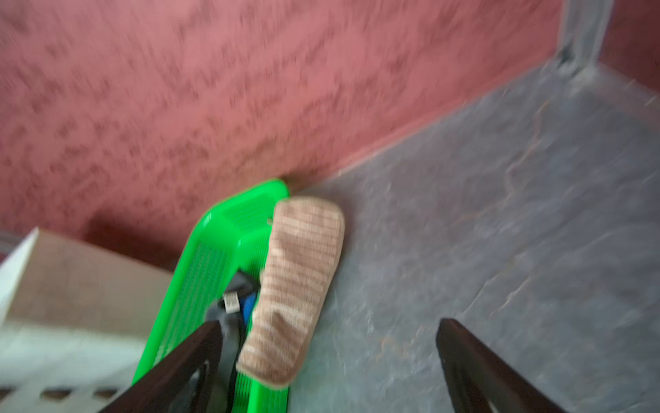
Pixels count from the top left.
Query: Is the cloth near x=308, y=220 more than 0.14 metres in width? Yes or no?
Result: no
